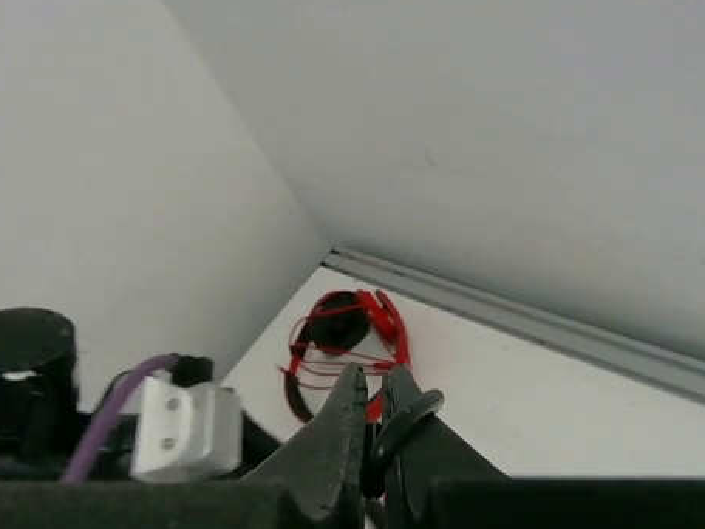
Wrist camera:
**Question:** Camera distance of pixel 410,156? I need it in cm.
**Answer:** 75.4 cm

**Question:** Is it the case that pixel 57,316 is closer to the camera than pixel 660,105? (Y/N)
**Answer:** Y

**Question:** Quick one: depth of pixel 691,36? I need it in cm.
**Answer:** 41.8 cm

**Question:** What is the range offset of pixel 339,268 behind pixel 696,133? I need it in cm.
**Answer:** 54.5 cm

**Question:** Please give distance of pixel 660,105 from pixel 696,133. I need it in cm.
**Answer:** 3.6 cm

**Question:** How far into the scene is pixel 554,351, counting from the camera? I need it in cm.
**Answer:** 72.1 cm

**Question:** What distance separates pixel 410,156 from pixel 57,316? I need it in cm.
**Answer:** 49.8 cm

